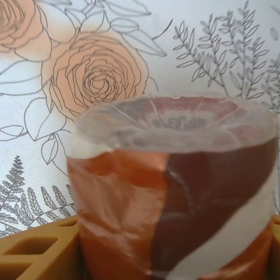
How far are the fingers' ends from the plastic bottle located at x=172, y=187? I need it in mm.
50 mm
